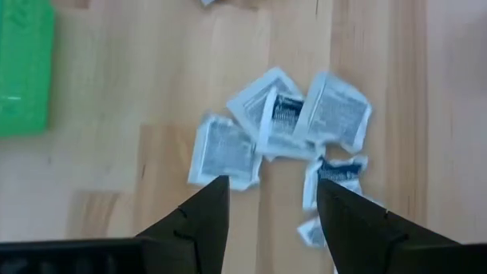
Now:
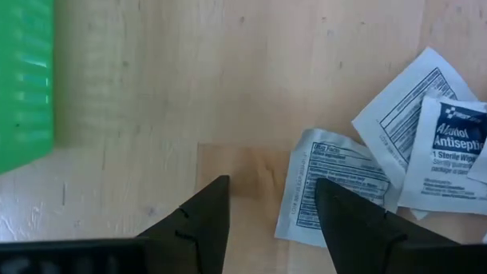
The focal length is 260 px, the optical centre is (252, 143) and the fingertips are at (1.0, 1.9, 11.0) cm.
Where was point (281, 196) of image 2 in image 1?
[192, 156]
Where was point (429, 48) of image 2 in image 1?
[276, 67]
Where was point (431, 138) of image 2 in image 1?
[271, 114]
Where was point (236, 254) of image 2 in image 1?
[161, 196]
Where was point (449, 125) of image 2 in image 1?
[281, 107]
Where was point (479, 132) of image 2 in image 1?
[295, 110]
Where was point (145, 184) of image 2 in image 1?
[105, 152]
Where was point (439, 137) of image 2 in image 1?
[276, 113]
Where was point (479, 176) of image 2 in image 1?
[299, 135]
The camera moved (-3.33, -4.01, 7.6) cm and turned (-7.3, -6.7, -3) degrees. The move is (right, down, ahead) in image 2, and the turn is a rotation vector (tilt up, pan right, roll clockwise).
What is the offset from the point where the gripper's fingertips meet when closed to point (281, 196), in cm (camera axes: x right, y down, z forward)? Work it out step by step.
Same point in image 1: (192, 156)
Lens distortion: small
Corrected for the turn = (192, 156) rotated by (7.3, 6.7, 3) degrees = (224, 121)
Shift in y = 121 - 196 = -75 px
Pixels from centre = 121 - 143 = -22 px
Depth = (focal length * move down - pixels from centre * move ahead) / shift = (260 * (-4.01) - (-22) * 7.6) / (-75) = (-1042.6 - (-167.2)) / (-75) = -875.4 / (-75) = 11.7 cm
Right of the camera = (x - centre x) * depth / focal length = (281 - 252) * 11.7 / 260 = 1.3 cm
Down from the camera = (y - centre y) * depth / focal length = (196 - 143) * 11.7 / 260 = 2.4 cm
Offset = (right, down, depth) - fingertips = (1.3, 2.4, 11.7) - (1.0, 1.9, 11.0) = (0.3, 0.5, 0.7) cm
Between the fingers? yes
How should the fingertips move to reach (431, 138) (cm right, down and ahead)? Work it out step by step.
Same point in image 1: (271, 114)
Lens distortion: small
Corrected for the turn = (271, 114) rotated by (7.3, 6.7, 3) degrees = (305, 81)
Shift in x = 305 - 431 = -126 px
Pixels from centre = 305 - 252 = 53 px
Depth = (focal length * move right - pixels from centre * move ahead) / shift = (260 * (-3.33) - 53 * 7.6) / (-126) = (-865.8 - 402.8) / (-126) = -1268.6 / (-126) = 10.1 cm
Right of the camera = (x - centre x) * depth / focal length = (431 - 252) * 10.1 / 260 = 7.0 cm
Down from the camera = (y - centre y) * depth / focal length = (138 - 143) * 10.1 / 260 = -0.2 cm
Offset = (right, down, depth) - fingertips = (7.0, -0.2, 10.1) - (1.0, 1.9, 11.0) = (6.0, -2.1, -0.9) cm
Between the fingers? no
